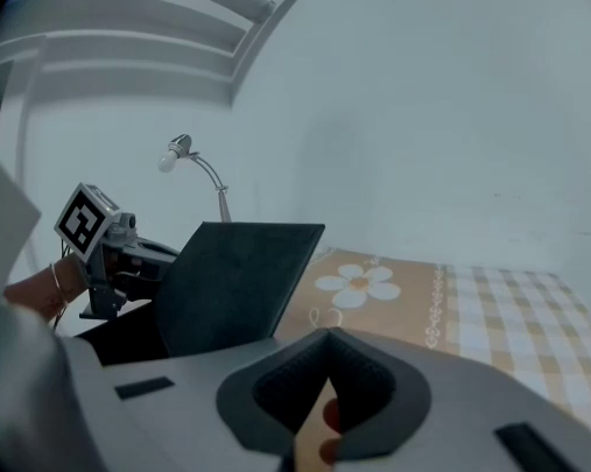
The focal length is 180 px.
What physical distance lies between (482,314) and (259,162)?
0.842 meters

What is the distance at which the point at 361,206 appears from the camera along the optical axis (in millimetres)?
471

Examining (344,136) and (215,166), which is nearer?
(344,136)

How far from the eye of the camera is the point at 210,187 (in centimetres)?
80.7

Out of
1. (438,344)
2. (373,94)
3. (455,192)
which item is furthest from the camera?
(373,94)

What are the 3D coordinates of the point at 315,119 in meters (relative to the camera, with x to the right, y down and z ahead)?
(0.052, -0.376, 0.505)

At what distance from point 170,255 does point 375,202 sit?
462 millimetres

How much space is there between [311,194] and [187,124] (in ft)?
2.249

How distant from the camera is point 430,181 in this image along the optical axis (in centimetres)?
33.2

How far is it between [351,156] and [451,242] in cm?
35.6

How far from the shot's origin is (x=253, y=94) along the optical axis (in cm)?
67.6

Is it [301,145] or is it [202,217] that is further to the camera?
[202,217]

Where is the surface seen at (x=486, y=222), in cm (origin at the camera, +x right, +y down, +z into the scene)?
(42.9, -3.6, 25.7)

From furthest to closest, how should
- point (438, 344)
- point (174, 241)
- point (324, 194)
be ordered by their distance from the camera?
point (174, 241) → point (324, 194) → point (438, 344)

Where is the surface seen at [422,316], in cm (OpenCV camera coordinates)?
(18.9, 12.4, 20.7)

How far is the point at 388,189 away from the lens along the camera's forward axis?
16.07 inches

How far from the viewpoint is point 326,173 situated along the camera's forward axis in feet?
1.719

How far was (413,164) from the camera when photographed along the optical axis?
1.151 ft

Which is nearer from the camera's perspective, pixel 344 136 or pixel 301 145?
pixel 344 136

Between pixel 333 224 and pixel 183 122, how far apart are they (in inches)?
32.02

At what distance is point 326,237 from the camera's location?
0.581m

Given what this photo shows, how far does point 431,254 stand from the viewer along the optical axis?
0.363 meters

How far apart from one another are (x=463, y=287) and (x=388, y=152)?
36.3 centimetres
